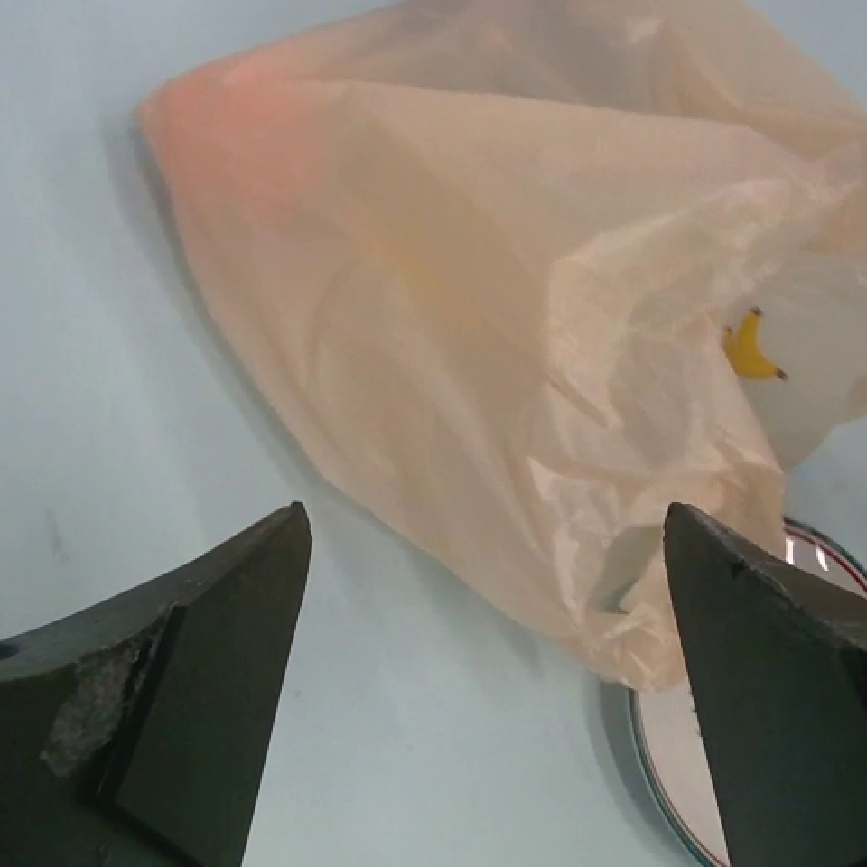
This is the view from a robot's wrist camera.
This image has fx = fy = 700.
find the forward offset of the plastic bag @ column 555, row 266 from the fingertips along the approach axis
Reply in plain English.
The fingertips would draw even with the plastic bag @ column 555, row 266 after a forward move of 12.5 centimeters.
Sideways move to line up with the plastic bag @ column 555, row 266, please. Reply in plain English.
The side-to-side move that centers the gripper on the plastic bag @ column 555, row 266 is 2.7 centimeters right.
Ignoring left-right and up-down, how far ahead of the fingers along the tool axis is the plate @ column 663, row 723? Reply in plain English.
Measured along the approach axis, the fingertips are short of the plate @ column 663, row 723 by 3.1 centimeters.
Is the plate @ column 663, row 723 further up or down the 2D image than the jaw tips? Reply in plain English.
In the 2D image, the plate @ column 663, row 723 appears further down.
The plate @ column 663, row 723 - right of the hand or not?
Yes.
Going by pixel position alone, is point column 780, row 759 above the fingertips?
No.
